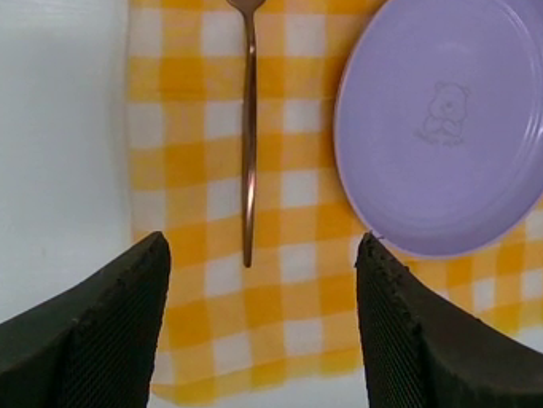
Input: Depth reading at the surface at column 113, row 133, in cm?
Output: About 34.5 cm from the camera.
Input: Depth reading at the surface at column 31, row 399, in cm?
Output: About 7.1 cm from the camera.
Input: Depth reading at the surface at column 234, row 24, in cm?
Output: About 34.9 cm from the camera.
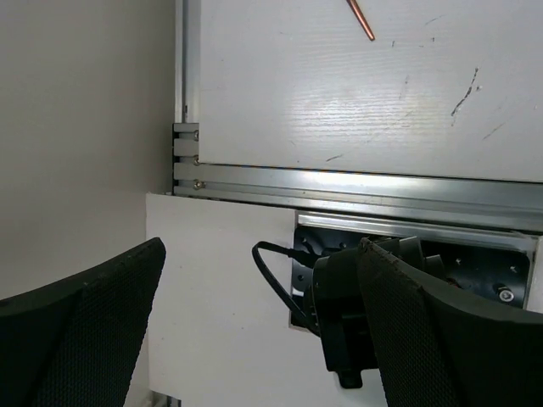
Input: Depth reading at the surface at column 178, row 257, in cm?
Output: About 40.2 cm from the camera.
Input: Depth reading at the surface at column 348, row 376, in cm?
Output: About 18.7 cm from the camera.
Input: Depth reading at the surface at column 492, row 131, in cm?
Output: About 27.1 cm from the camera.
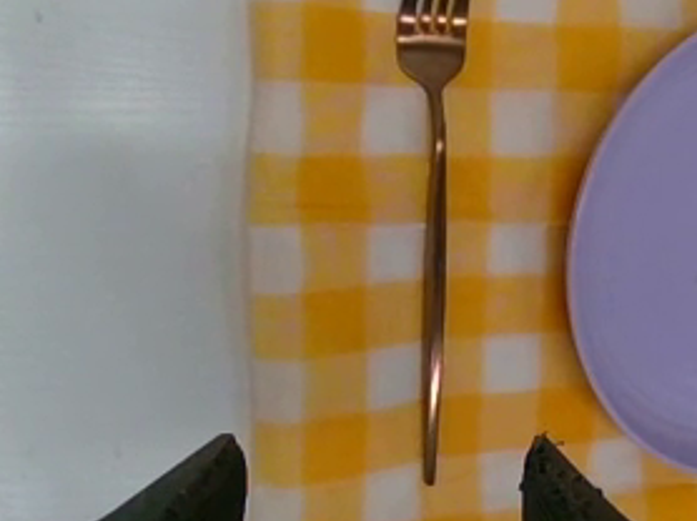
Input: Depth reading at the surface at column 432, row 113, in cm?
Output: About 36.5 cm from the camera.
Input: Depth reading at the surface at column 169, row 236, in cm?
Output: About 35.1 cm from the camera.
Input: Depth reading at the surface at column 297, row 171, in cm?
Output: About 34.8 cm from the camera.
